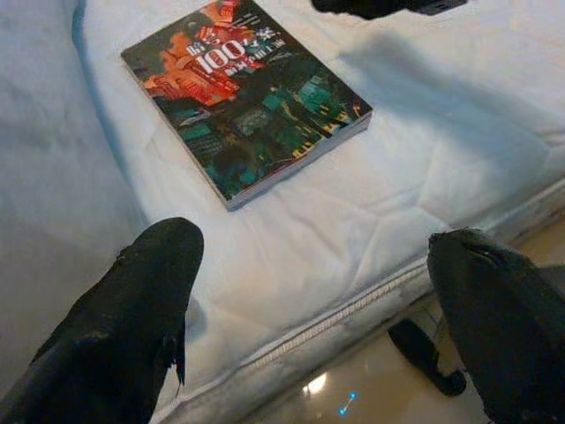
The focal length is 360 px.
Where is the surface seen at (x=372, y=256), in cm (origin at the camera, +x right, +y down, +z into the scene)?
(7.4, 3.6, 29.4)

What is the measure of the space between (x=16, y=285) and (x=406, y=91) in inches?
12.39

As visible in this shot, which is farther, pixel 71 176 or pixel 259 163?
pixel 259 163

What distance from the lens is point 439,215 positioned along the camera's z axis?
12.00 inches

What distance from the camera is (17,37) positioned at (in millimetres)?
204

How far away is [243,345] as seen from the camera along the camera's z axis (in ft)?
0.901

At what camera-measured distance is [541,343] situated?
0.061 meters

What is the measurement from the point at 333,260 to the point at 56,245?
18.9cm

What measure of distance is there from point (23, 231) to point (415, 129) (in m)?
0.285

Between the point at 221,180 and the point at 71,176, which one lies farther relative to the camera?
the point at 221,180

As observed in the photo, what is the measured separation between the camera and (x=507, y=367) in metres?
0.068

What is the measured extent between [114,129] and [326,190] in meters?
0.187

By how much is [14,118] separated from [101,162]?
0.042 metres

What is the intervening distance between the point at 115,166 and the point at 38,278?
79 millimetres

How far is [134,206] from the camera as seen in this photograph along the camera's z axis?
21.4cm

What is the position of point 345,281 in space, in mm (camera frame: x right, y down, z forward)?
(52, 55, 291)

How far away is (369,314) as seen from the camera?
0.354 meters

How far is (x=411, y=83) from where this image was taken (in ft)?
1.072

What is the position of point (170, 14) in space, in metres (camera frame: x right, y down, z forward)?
(-0.116, -0.208, 0.377)

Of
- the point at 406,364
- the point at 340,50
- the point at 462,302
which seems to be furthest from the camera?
the point at 406,364

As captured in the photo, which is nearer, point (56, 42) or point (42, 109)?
point (42, 109)

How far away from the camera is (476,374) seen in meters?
0.077

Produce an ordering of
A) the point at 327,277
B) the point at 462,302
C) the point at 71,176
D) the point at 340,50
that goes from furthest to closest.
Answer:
the point at 340,50
the point at 327,277
the point at 71,176
the point at 462,302
